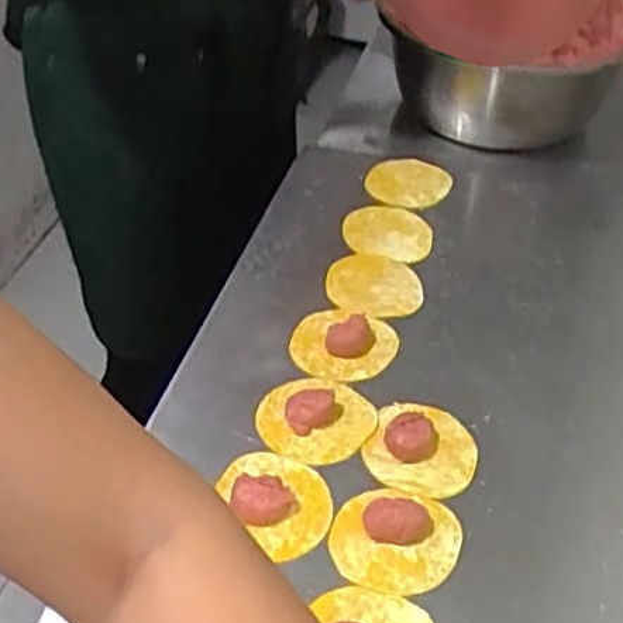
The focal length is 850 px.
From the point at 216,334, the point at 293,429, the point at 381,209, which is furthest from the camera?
the point at 381,209

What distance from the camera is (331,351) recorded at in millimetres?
690

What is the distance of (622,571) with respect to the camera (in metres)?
0.543

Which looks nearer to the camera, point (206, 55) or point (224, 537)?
point (224, 537)

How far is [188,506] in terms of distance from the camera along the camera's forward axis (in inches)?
11.24

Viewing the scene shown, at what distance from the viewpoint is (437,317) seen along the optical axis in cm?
74.3

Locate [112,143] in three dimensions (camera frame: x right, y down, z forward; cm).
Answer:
(-23.4, -19.8, 101.4)

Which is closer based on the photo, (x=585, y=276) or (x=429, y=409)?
(x=429, y=409)

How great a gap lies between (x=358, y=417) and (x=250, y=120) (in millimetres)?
481

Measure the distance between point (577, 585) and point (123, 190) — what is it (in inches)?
28.27

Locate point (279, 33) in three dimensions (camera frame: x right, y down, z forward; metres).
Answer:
(-0.036, -0.322, 0.995)

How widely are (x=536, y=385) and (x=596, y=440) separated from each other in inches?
2.82

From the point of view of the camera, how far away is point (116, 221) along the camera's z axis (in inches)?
41.83

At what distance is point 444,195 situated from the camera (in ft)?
2.801

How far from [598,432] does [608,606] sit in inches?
5.51

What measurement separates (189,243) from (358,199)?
25.7 cm

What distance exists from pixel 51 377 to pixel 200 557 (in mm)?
76

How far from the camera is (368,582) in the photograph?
20.91 inches

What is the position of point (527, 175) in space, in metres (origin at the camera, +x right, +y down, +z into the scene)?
(0.228, -0.143, 0.890)

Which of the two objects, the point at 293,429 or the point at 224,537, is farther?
the point at 293,429

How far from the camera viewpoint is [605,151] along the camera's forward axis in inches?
36.73

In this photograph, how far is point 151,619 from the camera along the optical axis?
281 millimetres

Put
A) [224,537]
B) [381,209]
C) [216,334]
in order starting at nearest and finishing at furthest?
[224,537] → [216,334] → [381,209]
